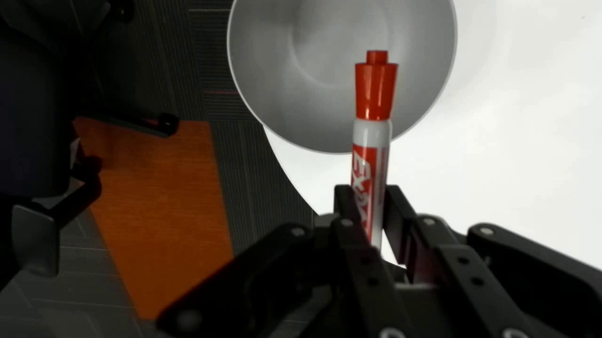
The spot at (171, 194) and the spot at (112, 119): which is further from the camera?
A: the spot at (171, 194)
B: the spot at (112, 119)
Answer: A: the spot at (171, 194)
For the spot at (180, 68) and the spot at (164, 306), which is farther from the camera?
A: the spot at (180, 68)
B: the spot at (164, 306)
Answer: B: the spot at (164, 306)
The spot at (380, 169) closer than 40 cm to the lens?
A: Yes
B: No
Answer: A: Yes
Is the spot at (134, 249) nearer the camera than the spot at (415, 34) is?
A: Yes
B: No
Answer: B: No
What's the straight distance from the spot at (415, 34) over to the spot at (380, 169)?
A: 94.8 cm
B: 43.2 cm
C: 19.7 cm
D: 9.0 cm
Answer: C: 19.7 cm
